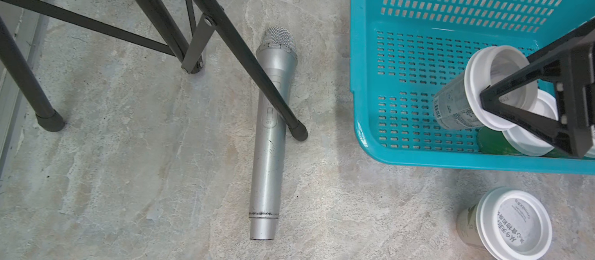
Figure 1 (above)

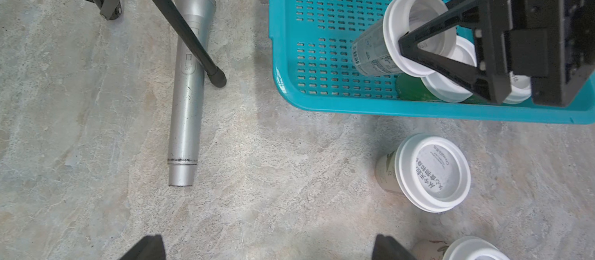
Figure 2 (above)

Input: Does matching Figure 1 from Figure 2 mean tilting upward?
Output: yes
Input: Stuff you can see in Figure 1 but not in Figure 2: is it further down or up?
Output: up
